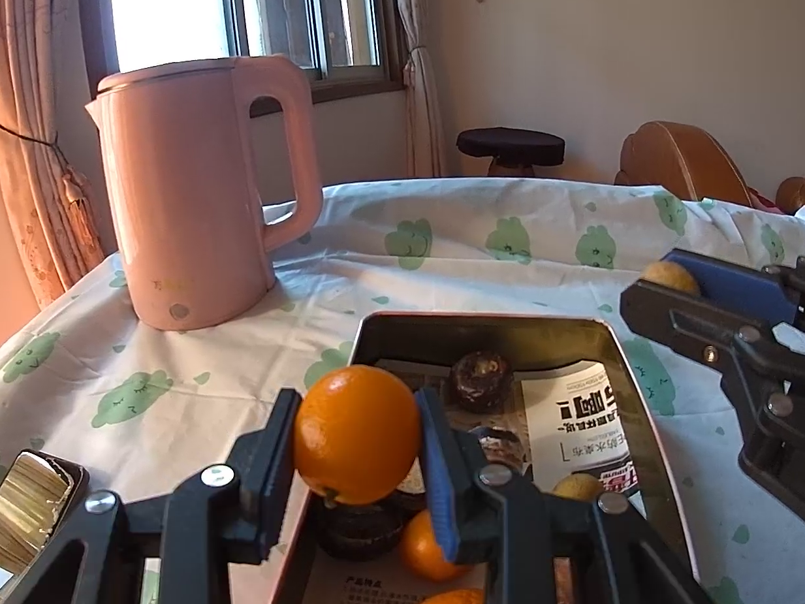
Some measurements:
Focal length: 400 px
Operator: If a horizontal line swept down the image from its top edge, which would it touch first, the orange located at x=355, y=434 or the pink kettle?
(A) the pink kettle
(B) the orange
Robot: A
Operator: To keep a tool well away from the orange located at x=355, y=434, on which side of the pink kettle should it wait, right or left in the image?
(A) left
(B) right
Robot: A
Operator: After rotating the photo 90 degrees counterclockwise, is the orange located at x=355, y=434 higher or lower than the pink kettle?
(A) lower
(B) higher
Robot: B
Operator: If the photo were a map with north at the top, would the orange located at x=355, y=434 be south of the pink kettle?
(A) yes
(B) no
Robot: A
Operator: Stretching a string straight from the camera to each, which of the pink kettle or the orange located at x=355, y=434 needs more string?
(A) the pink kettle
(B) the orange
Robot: A
